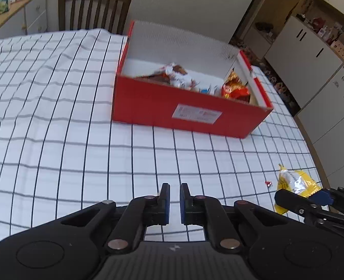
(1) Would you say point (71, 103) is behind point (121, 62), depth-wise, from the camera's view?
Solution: yes
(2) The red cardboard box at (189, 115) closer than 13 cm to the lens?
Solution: no
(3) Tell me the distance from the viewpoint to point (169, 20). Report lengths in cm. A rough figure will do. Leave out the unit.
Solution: 103
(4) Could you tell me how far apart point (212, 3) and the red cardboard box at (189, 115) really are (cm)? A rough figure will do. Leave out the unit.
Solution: 106
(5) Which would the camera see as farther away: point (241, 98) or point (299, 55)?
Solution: point (299, 55)
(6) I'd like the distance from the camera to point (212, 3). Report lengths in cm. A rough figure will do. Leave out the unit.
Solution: 96
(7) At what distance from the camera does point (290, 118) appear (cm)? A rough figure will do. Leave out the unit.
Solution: 52
